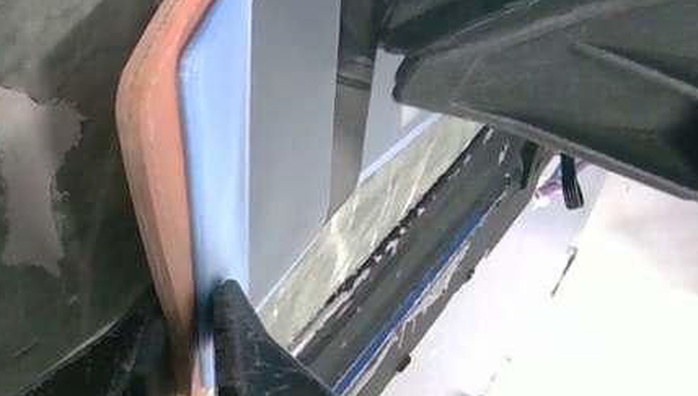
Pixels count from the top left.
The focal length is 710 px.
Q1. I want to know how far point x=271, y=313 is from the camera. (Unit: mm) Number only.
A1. 210

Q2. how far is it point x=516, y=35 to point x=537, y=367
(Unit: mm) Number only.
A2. 894

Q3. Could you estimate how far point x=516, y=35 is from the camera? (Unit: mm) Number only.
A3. 146

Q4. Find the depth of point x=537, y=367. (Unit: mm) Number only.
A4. 977

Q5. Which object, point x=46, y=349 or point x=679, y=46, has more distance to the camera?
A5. point x=679, y=46

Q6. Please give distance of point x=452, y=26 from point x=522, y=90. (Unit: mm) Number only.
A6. 22

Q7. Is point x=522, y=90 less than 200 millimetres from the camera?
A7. yes

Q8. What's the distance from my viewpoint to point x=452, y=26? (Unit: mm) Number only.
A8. 167

